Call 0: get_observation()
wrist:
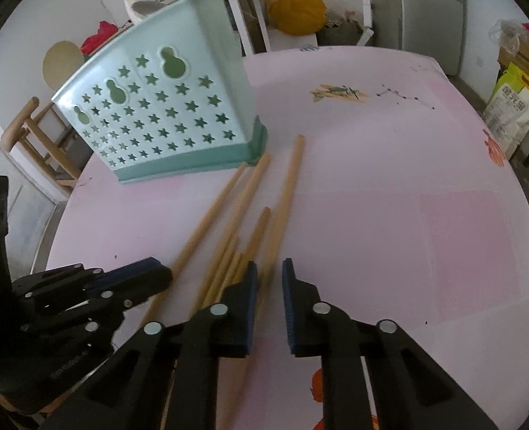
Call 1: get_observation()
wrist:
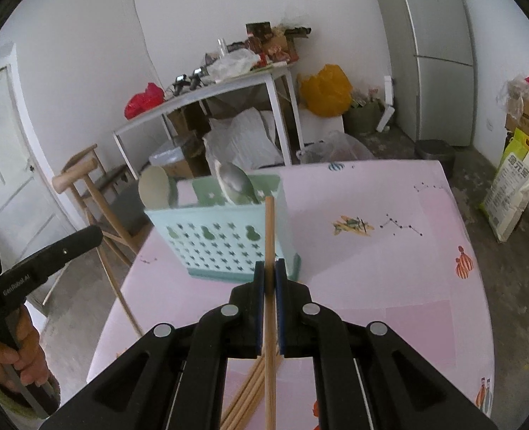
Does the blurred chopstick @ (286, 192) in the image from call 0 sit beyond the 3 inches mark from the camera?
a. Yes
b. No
a
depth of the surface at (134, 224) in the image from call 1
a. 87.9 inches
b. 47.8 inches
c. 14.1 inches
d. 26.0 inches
d
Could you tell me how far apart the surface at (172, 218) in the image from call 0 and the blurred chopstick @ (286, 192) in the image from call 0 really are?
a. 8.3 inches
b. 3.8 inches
b
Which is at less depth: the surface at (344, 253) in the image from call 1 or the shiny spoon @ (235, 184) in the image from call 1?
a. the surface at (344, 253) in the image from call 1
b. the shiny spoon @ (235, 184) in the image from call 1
b
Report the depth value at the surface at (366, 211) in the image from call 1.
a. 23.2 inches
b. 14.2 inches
b
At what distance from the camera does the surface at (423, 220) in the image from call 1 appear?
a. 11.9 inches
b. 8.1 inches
a
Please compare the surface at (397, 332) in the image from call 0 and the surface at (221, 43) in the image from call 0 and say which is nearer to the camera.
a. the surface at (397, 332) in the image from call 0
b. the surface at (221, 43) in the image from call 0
a
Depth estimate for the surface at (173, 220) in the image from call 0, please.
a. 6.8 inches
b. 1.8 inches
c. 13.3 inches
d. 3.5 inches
a
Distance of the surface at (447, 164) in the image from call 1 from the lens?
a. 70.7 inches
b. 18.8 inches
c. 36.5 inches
c
